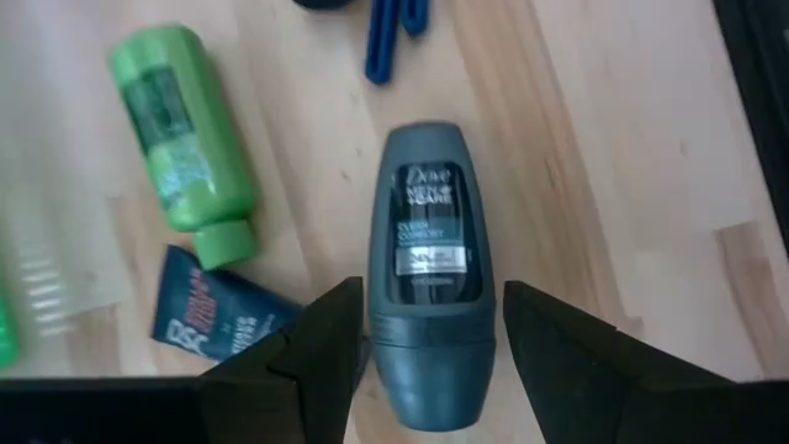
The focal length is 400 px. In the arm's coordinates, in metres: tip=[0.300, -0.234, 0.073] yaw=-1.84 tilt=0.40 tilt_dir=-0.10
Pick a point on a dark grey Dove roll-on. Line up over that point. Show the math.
Dark grey Dove roll-on: pixel (425, 259)
Going straight down, the gripper lands at: (434, 286)
Error right in the image ≈ -0.002 m
Error up in the image ≈ 0.009 m
Image right, in the arm's axes = (cos(yaw), sin(yaw)) = (cos(-1.84), sin(-1.84)) = (-0.266, -0.964)
Image up, in the arm's axes = (-sin(yaw), cos(yaw)) = (0.964, -0.266)
Move = error right · image right + error up · image up = -0.002 · (-0.266, -0.964) + 0.009 · (0.964, -0.266) = (0.009, 0.000) m
Goal = tip + move = (0.300, -0.234) + (0.009, 0.000) = (0.309, -0.234) m
Length of the move = √(0.009² + 0.000²) = 0.009 m
Already lined up (within 0.02 m)? 0.009 < 0.02, so yes
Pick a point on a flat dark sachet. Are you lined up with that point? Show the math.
Flat dark sachet: pixel (210, 323)
Going straight down, the gripper lands at: (434, 286)
Error right in the image ≈ -0.095 m
Error up in the image ≈ -0.020 m
Image right, in the arm's axes = (cos(yaw), sin(yaw)) = (cos(-1.84), sin(-1.84)) = (-0.266, -0.964)
Image up, in the arm's axes = (-sin(yaw), cos(yaw)) = (0.964, -0.266)
Move = error right · image right + error up · image up = -0.095 · (-0.266, -0.964) + (-0.020) · (0.964, -0.266) = (0.006, 0.097) m
Goal = tip + move = (0.300, -0.234) + (0.006, 0.097) = (0.306, -0.137) m
Length of the move = √(0.006² + 0.097²) = 0.097 m
Lined up (within 0.02 m)? 0.097 ≥ 0.02, so no
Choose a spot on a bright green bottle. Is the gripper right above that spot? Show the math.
Bright green bottle: pixel (183, 142)
Going straight down, the gripper lands at: (434, 286)
Error right in the image ≈ -0.098 m
Error up in the image ≈ 0.054 m
Image right, in the arm's axes = (cos(yaw), sin(yaw)) = (cos(-1.84), sin(-1.84)) = (-0.266, -0.964)
Image up, in the arm's axes = (-sin(yaw), cos(yaw)) = (0.964, -0.266)
Move = error right · image right + error up · image up = -0.098 · (-0.266, -0.964) + 0.054 · (0.964, -0.266) = (0.078, 0.080) m
Goal = tip + move = (0.300, -0.234) + (0.078, 0.080) = (0.378, -0.154) m
Length of the move = √(0.078² + 0.080²) = 0.112 m
Lined up (within 0.02 m)? 0.112 ≥ 0.02, so no
